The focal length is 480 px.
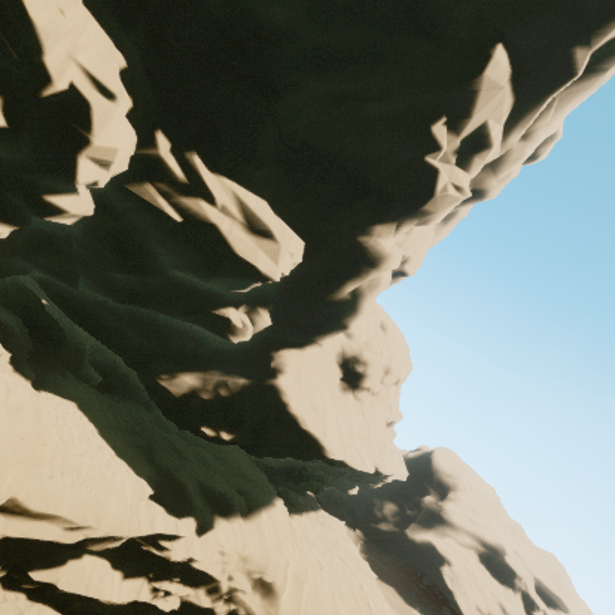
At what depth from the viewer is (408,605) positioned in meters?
57.8

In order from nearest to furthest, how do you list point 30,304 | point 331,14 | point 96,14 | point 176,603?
point 96,14 → point 331,14 → point 176,603 → point 30,304

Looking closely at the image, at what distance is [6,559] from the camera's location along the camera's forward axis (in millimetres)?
12853

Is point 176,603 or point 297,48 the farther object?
point 176,603

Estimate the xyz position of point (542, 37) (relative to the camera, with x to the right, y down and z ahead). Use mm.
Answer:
(8665, -10073, 19333)

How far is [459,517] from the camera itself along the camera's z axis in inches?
2913

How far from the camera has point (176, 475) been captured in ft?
67.1

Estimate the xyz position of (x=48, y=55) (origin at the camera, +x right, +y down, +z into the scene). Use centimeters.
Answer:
(-514, -495, 909)

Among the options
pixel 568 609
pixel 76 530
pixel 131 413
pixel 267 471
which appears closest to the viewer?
pixel 76 530

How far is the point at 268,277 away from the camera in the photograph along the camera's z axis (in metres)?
16.4

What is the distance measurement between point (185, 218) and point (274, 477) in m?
29.8

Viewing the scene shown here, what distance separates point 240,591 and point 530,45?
25.0 metres

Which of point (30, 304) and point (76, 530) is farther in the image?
point (30, 304)

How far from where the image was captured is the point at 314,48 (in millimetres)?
16637

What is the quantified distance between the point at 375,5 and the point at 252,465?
2511cm

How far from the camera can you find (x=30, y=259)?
651 inches

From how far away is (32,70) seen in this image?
30.3ft

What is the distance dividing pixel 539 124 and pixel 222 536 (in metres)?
23.2

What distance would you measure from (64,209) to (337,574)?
2521cm

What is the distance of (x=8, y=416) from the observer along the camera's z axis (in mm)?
12673

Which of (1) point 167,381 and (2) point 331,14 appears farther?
(1) point 167,381

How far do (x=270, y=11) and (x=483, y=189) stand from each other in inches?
541

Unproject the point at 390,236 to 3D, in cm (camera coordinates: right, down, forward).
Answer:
(358, -315, 2195)
